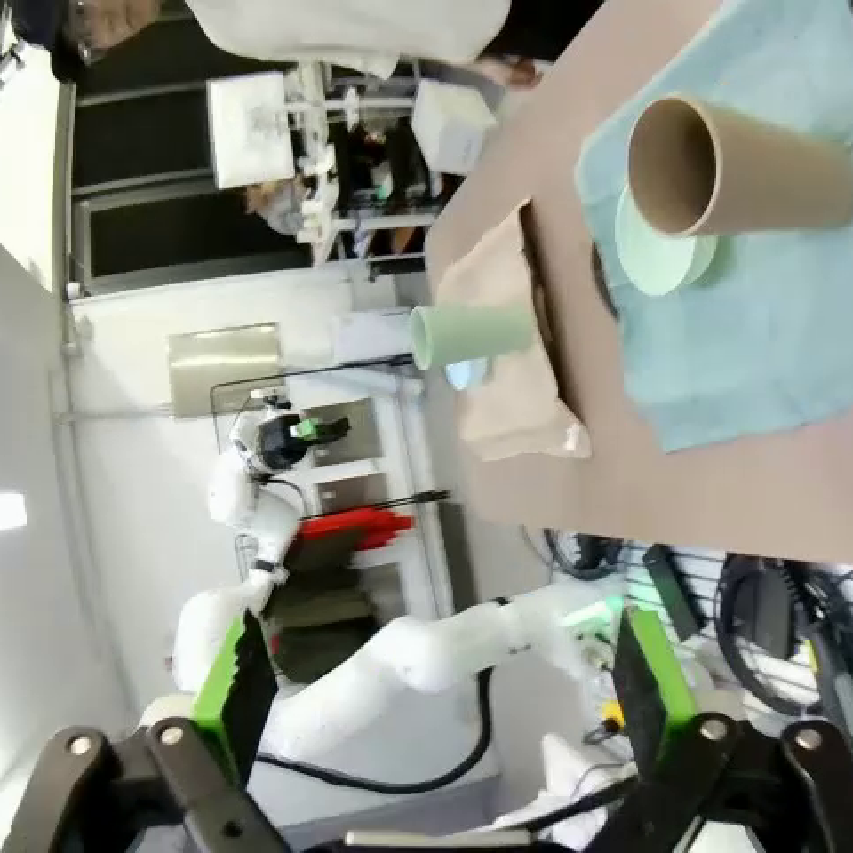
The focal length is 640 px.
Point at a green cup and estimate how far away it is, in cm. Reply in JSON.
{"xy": [446, 333], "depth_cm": 84.3}
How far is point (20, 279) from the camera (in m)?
3.19
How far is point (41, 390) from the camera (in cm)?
349.4
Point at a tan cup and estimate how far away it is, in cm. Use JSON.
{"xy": [699, 146], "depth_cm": 36.8}
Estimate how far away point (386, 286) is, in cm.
476.5
